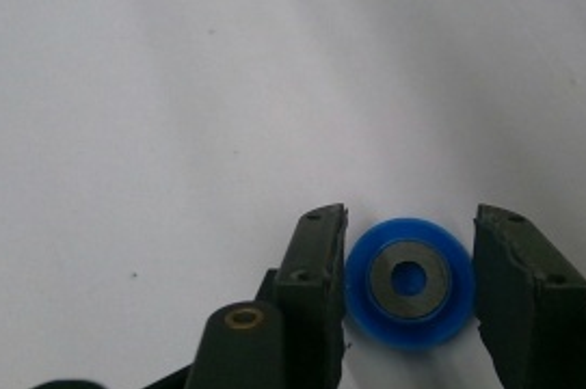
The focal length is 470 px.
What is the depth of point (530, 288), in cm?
6.9
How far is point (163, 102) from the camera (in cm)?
13.0
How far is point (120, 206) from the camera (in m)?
0.120
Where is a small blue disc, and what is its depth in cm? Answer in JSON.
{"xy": [442, 316], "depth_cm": 10.6}
